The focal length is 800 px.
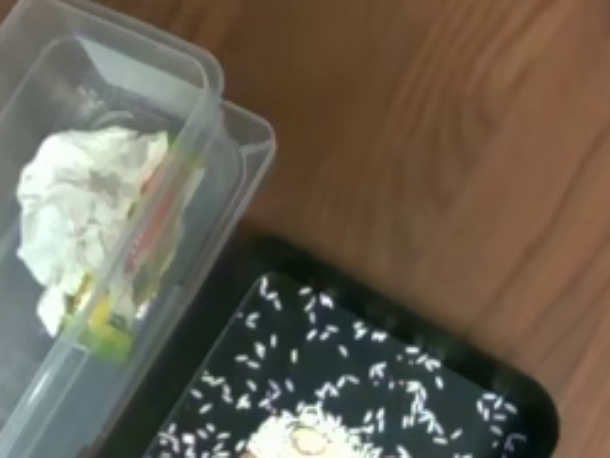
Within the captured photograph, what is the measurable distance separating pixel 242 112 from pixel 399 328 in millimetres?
162

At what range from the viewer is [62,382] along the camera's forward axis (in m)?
0.393

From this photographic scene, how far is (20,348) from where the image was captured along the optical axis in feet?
1.505

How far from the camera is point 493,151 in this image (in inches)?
18.15

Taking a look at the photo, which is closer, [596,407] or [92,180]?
[596,407]

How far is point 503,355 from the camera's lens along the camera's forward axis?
0.422 m

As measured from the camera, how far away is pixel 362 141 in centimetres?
47.6

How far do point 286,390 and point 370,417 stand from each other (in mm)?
47

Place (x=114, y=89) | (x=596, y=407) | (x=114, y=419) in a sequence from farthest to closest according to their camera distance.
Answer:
(x=114, y=89) → (x=114, y=419) → (x=596, y=407)

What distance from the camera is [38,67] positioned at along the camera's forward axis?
0.443 m

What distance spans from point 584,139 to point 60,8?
29.3 cm

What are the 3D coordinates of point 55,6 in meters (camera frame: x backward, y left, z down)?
(-0.425, 0.135, -0.120)

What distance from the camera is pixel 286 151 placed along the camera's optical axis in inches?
18.99

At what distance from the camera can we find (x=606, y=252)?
1.417 ft

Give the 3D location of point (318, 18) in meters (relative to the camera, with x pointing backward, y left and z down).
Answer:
(-0.509, -0.007, -0.130)

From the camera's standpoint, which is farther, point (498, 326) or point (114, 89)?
point (114, 89)

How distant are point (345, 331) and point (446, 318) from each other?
0.176 ft

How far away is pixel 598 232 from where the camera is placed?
1.431 ft

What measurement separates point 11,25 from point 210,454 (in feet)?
0.832

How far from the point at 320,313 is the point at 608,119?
189 mm

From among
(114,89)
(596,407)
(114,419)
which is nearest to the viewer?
(596,407)

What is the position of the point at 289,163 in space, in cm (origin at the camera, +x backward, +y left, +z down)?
(-47.9, 1.1, -3.8)
